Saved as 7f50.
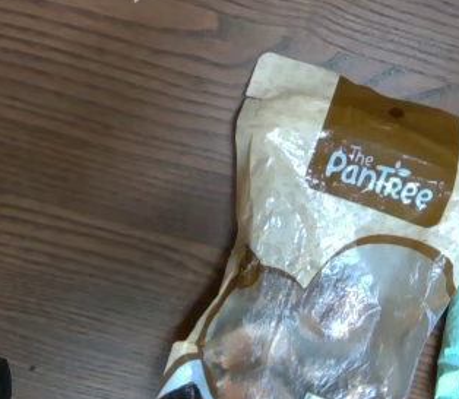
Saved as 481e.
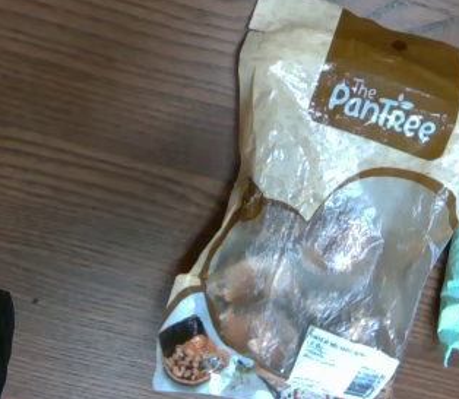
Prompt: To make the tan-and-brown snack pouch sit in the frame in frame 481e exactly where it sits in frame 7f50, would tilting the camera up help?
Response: yes

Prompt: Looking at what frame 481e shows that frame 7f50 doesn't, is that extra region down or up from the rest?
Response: down

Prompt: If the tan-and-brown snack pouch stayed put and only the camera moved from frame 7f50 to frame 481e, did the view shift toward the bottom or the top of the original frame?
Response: the bottom

